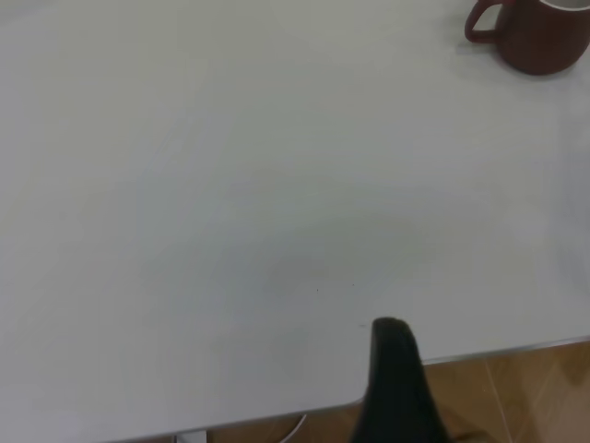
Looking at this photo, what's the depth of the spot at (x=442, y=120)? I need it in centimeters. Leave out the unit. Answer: 56.3
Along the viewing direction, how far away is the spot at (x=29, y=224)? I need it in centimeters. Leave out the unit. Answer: 52.9
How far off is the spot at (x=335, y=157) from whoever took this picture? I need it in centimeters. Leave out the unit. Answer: 54.9
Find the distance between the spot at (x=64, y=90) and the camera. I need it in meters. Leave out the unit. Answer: 0.590
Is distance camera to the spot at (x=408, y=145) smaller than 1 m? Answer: yes
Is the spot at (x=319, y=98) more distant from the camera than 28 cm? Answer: yes
